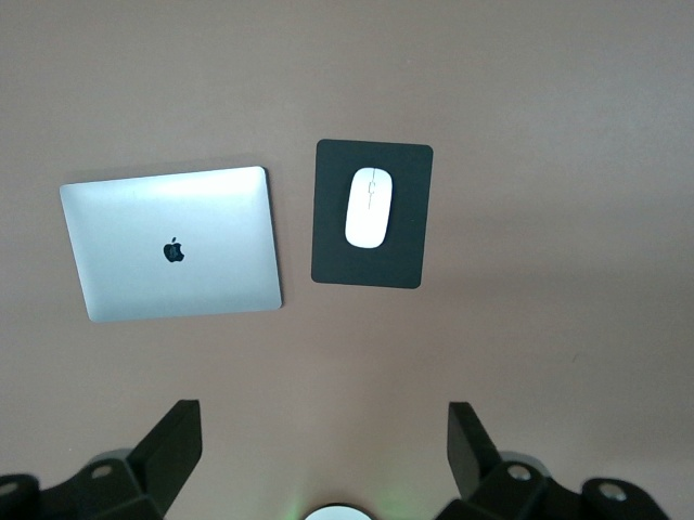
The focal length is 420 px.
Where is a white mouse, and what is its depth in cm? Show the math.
Pixel: (372, 183)
Edges: (362, 247), (375, 168)
Size in the image = sqrt((375 - 362)^2 + (247 - 168)^2) = 80 px
Actual size: about 11.2 cm
Depth = focal length * actual size / size in the image = 420 * 11.2 / 80 = 58.8 cm
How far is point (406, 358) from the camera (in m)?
0.660
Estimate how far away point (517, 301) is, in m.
0.636
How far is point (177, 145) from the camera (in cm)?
59.8
